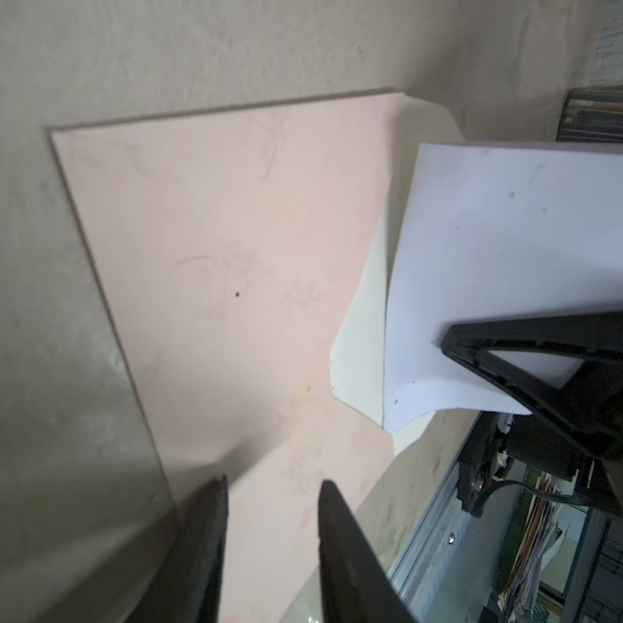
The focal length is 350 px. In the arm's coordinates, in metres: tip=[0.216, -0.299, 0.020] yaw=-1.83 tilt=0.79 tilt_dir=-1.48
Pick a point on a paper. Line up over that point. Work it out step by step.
Paper: at (537, 232)
Going straight down, the gripper lands at: (239, 479)
Offset right in the picture ~ 0.093 m
Offset up in the picture ~ 0.065 m
Picture right, in the arm's axes = (cos(yaw), sin(yaw)) = (cos(-1.83), sin(-1.83)) = (-0.256, -0.967)
Picture up, in the arm's axes = (-sin(yaw), cos(yaw)) = (0.967, -0.256)
Move = offset right * picture right + offset up * picture up = 0.093 * (-0.256, -0.967) + 0.065 * (0.967, -0.256) = (0.039, -0.107) m
New position = tip + move = (0.216, -0.299) + (0.039, -0.107) = (0.255, -0.406) m
Length of the move = sqrt(0.039**2 + (-0.107)**2) = 0.114 m
Lined up before the move (within 0.02 m)? 0.114 >= 0.02, so no
